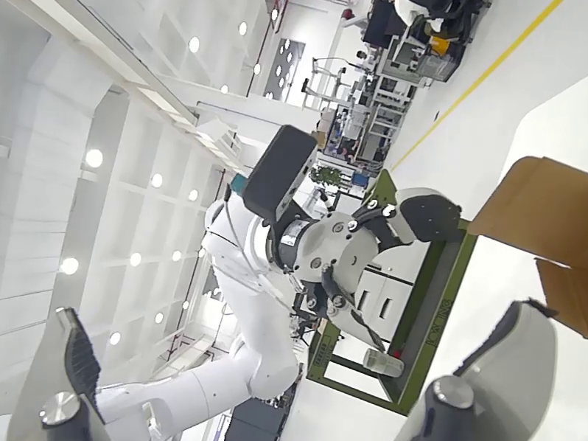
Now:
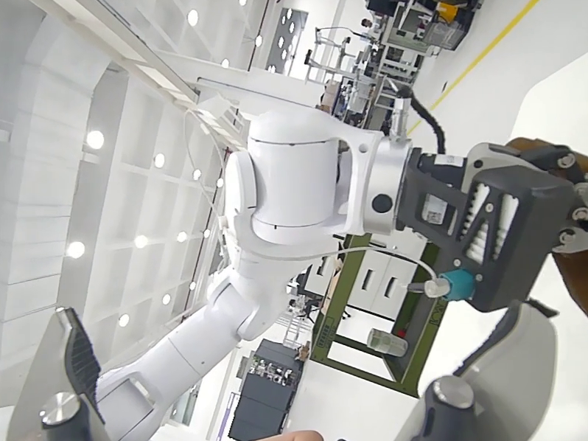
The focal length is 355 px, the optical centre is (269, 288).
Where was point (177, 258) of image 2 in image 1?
[171, 277]
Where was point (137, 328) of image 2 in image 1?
[128, 346]
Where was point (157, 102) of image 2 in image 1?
[156, 123]
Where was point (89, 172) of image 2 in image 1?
[86, 189]
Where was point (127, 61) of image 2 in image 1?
[129, 83]
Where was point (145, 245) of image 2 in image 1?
[139, 263]
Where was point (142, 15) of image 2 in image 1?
[145, 40]
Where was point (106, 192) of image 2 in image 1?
[103, 209]
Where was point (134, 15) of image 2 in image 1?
[137, 40]
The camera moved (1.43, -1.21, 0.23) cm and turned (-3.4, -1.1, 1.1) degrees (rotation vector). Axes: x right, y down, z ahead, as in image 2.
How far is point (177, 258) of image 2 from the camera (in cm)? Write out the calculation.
Match in image 1: (171, 277)
Lens distortion: small
Without the rotation = (171, 277) rotated by (3.4, 1.1, -1.1) degrees = (178, 258)
Disparity in x = 178 - 177 = 1 px, too small to triangulate
Depth ≈ 670.8 cm
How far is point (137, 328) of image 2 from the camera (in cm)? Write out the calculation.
Match in image 1: (128, 346)
Lens distortion: small
Without the rotation = (128, 346) rotated by (3.4, 1.1, -1.1) degrees = (138, 327)
Disparity in x = 138 - 137 = 1 px, too small to triangulate
Depth ≈ 628.5 cm
